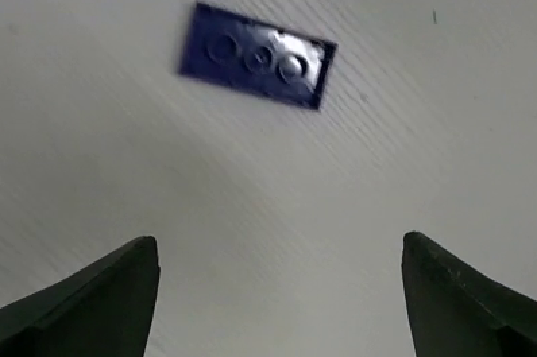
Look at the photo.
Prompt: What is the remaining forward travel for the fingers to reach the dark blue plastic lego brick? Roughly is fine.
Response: 11 cm or so.

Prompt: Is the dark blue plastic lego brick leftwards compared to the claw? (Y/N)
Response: Y

